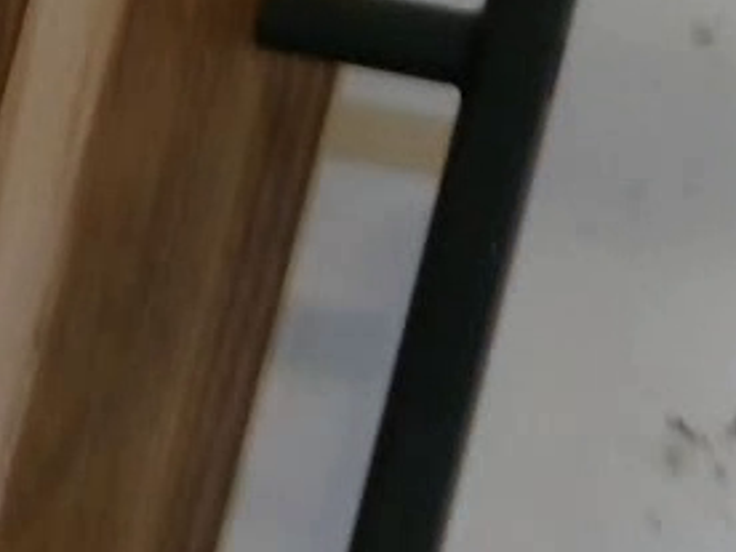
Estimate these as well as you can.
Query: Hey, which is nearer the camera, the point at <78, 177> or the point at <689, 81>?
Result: It's the point at <78, 177>.
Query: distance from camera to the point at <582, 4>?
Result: Close to 35.7 cm.
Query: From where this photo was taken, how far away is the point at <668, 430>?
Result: Close to 33.2 cm.
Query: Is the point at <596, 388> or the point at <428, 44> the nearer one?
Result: That's the point at <428, 44>.
